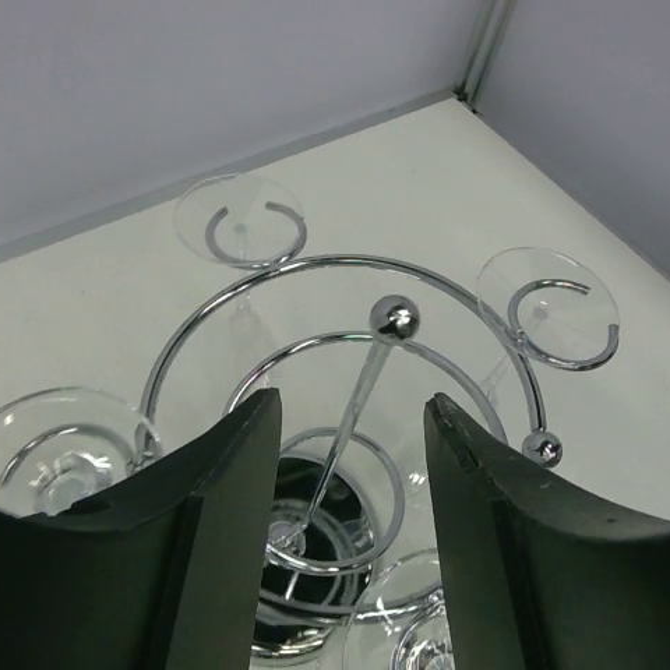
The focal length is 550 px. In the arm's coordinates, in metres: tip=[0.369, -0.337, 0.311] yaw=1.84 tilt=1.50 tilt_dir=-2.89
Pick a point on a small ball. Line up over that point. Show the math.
Small ball: pixel (392, 314)
Spot straight below the gripper: (294, 598)
Error right in the image ≈ 0.008 m
Error up in the image ≈ 0.017 m
Image right, in the arm's axes = (cos(yaw), sin(yaw)) = (cos(1.84), sin(1.84)) = (-0.266, 0.964)
Image up, in the arm's axes = (-sin(yaw), cos(yaw)) = (-0.964, -0.266)
Move = error right × image right + error up × image up = 0.008 × (-0.266, 0.964) + 0.017 × (-0.964, -0.266) = (-0.019, 0.003) m
Goal = tip + move = (0.369, -0.337) + (-0.019, 0.003) = (0.350, -0.334) m
Length of the move = √((-0.019)² + 0.003²) = 0.019 m
Lined up before moving (within 0.02 m)? 0.019 < 0.02, so yes
